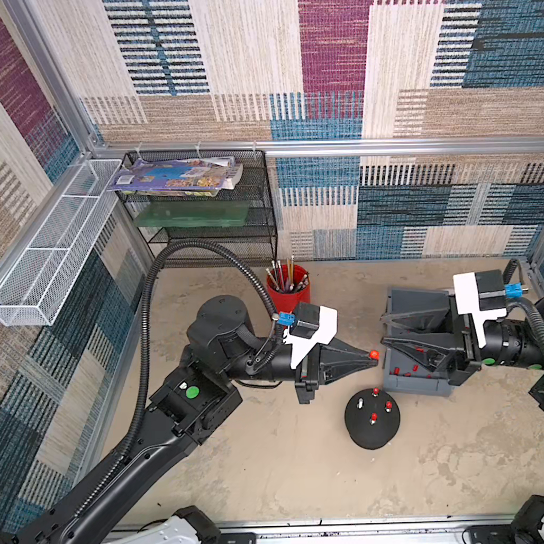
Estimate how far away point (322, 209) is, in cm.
112.6
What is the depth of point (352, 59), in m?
0.819
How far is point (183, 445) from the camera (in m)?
0.447
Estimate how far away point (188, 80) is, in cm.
84.1
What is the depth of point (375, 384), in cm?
96.6
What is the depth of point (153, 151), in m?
0.938
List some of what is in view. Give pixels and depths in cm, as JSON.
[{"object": "black dome screw fixture", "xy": [373, 416], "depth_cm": 78.4}, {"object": "white wire mesh basket", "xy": [32, 291], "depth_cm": 71.3}, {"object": "colourful book on shelf", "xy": [198, 176], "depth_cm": 83.6}]
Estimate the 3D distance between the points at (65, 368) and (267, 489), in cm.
50.5
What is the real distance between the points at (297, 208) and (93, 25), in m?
0.574
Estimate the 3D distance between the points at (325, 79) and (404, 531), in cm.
93.7
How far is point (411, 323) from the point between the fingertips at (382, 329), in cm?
4.7
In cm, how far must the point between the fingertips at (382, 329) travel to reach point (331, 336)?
6.8
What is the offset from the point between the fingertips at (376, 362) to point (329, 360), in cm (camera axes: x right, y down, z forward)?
-6.1, -0.8, -2.9
